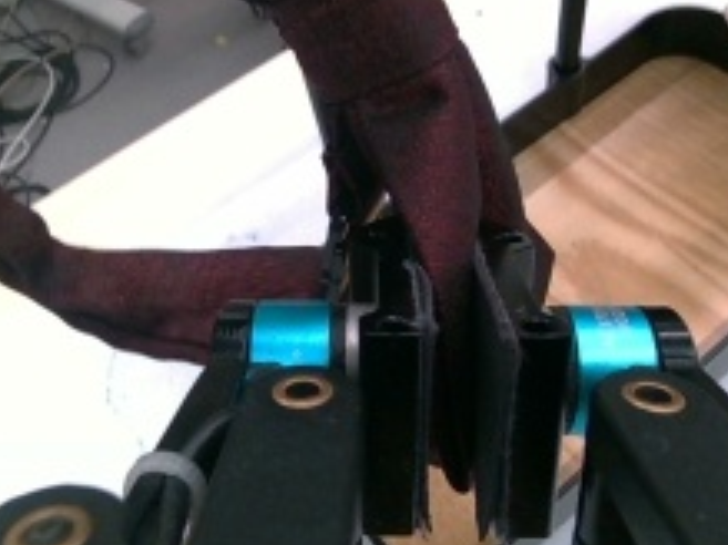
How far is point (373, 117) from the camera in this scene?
82mm

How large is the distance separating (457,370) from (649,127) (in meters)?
0.193

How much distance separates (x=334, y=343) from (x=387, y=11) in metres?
0.037

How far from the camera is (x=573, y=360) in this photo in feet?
0.252

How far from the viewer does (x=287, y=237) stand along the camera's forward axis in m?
0.263

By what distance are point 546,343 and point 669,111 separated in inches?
8.11

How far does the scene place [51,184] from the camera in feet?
4.155

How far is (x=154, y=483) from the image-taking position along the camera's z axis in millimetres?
64

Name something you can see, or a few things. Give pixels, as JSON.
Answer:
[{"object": "dark red tie", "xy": [393, 98]}]

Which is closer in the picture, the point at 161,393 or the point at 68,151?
the point at 161,393

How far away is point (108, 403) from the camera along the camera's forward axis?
23.7 cm

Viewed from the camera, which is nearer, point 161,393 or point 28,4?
point 161,393

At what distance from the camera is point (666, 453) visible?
6.2cm

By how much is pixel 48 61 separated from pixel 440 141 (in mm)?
1548

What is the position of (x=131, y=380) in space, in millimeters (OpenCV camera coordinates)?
(-77, 36, 240)

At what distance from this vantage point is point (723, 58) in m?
0.253

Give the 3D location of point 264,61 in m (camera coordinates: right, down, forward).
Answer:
(-0.189, -0.400, 1.353)

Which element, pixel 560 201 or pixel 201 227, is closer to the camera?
pixel 560 201
